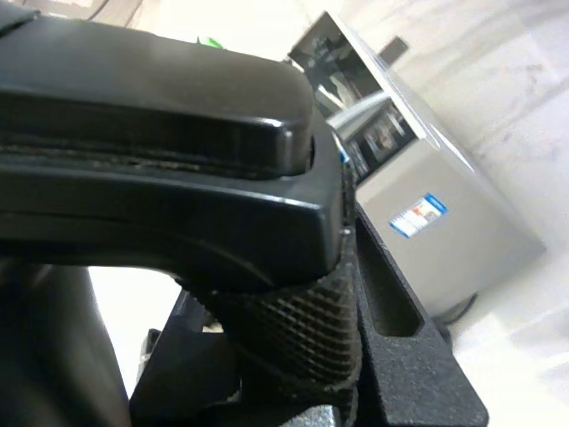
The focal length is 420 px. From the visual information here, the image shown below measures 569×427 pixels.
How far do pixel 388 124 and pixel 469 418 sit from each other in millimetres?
469

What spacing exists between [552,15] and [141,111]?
1.052 m

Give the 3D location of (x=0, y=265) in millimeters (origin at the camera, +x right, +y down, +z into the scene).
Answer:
(-40, 7, 54)

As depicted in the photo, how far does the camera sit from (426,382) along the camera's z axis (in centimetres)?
7.1

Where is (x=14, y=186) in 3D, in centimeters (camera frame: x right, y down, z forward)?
(-3.2, -0.3, 4.6)

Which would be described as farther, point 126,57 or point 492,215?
point 492,215

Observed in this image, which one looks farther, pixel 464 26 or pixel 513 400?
pixel 464 26

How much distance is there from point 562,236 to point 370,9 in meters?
0.979

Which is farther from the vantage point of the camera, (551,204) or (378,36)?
(378,36)

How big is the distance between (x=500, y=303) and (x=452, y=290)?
84 mm

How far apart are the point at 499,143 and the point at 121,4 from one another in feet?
3.955

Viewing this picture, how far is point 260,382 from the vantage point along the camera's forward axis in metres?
0.065

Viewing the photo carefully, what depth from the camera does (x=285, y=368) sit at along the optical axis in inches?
2.48

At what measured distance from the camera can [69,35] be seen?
5.9cm

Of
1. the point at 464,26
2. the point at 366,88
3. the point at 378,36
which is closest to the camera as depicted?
the point at 366,88

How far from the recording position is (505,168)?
79.5cm

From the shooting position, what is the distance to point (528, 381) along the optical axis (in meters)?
0.631

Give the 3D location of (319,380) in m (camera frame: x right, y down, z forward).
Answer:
(0.005, 0.026, 0.064)

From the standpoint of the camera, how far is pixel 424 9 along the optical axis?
1176 mm

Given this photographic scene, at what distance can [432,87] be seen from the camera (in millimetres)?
1024

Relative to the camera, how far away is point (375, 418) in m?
0.067

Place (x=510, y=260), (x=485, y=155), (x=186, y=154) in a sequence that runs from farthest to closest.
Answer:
1. (x=485, y=155)
2. (x=510, y=260)
3. (x=186, y=154)
